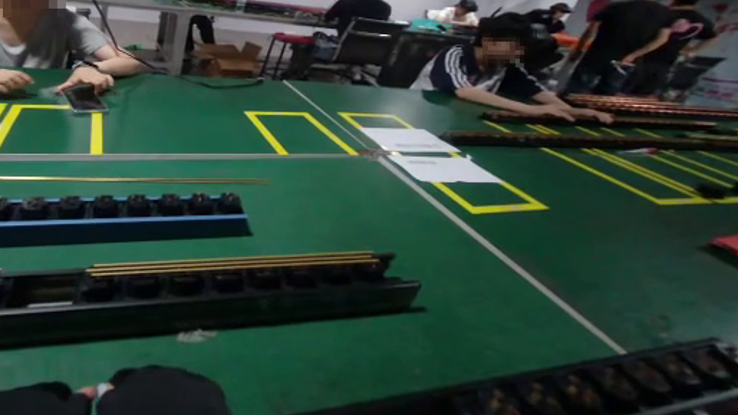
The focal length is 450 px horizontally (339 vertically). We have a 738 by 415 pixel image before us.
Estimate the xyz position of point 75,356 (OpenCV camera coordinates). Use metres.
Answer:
(-0.282, 0.193, 0.460)

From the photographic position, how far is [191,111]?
3.303 ft

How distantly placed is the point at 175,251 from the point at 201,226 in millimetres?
56

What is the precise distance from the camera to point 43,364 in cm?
44.0

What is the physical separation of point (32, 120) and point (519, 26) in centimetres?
183.6

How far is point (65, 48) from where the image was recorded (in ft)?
3.779

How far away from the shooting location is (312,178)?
88.1 centimetres

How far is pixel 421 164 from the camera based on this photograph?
1094 millimetres

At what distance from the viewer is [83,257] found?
55.7 cm

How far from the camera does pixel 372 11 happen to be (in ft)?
10.805

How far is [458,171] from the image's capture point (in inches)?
43.79

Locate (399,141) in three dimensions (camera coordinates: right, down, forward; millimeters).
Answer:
(83, -213, 1186)

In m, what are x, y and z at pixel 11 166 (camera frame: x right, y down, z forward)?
(-0.542, -0.059, 0.602)

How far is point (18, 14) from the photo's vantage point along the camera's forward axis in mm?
941
